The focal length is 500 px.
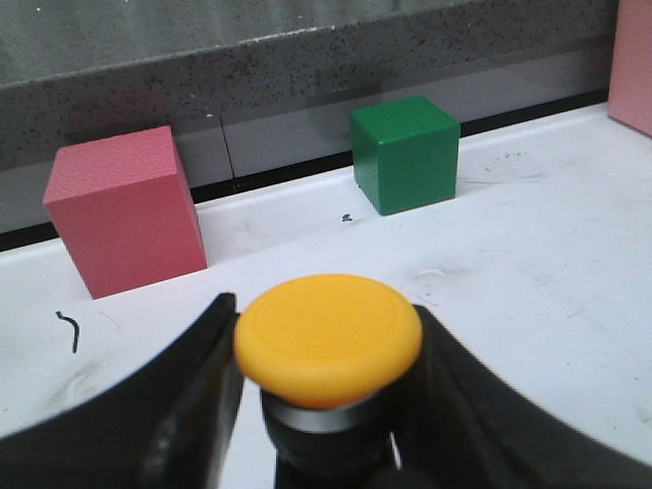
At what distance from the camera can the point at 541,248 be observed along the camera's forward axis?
0.837 feet

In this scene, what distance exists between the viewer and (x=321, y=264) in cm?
26.2

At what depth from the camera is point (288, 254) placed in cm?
27.2

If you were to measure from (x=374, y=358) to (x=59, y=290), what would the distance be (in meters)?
0.233

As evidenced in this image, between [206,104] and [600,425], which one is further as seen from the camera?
[206,104]

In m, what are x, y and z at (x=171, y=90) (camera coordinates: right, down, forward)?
(-0.087, -0.074, 0.281)

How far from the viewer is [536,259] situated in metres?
0.249

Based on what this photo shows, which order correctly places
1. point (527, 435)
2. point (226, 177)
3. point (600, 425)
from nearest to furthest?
point (527, 435) → point (600, 425) → point (226, 177)

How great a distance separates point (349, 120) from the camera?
0.302 meters

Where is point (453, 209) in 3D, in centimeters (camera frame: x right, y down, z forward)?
(7.4, -0.7, 29.0)

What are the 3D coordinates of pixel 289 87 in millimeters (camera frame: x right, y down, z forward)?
(-22, -81, 300)

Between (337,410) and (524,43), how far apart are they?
12.29 inches

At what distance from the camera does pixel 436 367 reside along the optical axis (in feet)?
0.290

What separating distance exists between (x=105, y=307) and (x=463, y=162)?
0.232 meters

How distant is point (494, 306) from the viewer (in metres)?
0.226

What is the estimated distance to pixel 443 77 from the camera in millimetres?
333

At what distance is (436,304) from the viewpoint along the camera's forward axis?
23.0 cm

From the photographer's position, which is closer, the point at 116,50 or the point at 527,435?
the point at 527,435

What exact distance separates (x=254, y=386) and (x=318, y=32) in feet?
0.644

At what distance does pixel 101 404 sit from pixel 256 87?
247 mm

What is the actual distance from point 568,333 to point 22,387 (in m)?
0.232

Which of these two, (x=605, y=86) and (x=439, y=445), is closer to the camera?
(x=439, y=445)

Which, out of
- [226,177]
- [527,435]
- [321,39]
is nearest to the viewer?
[527,435]
